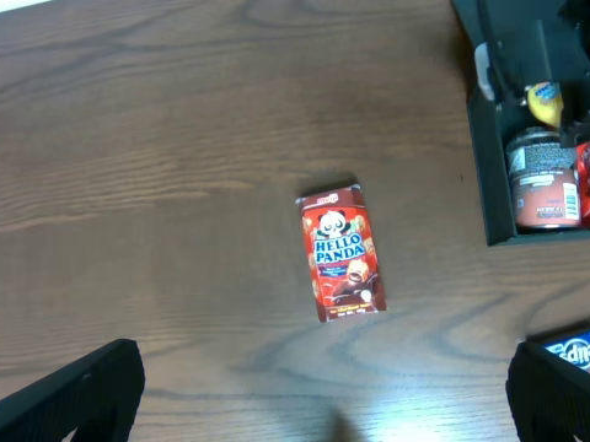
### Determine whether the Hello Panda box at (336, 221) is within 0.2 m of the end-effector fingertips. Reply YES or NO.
NO

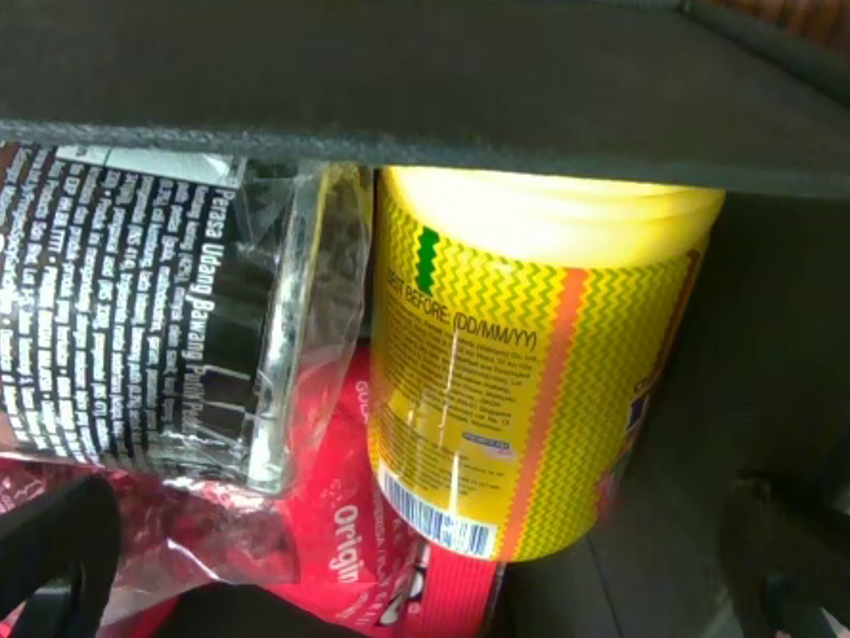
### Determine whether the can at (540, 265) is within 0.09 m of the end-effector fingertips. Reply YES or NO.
YES

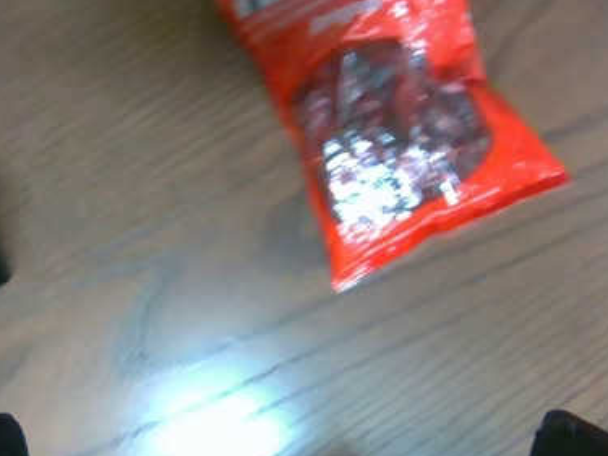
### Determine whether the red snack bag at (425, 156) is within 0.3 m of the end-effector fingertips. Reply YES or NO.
YES

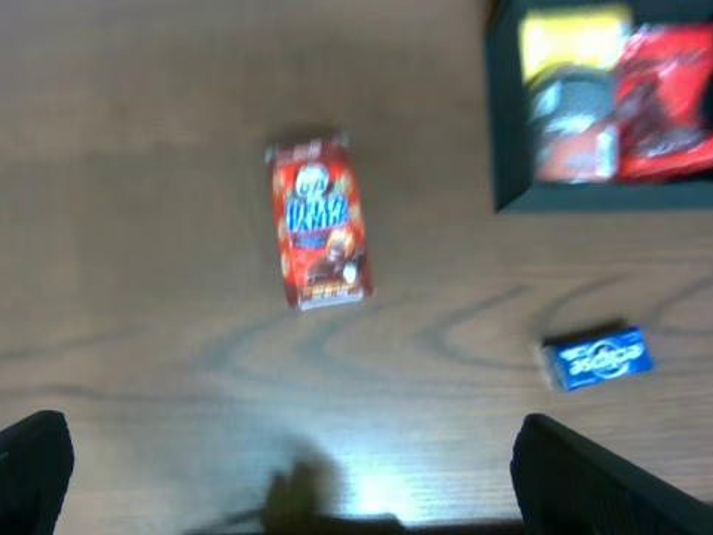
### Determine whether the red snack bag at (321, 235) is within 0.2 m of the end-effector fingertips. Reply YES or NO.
NO

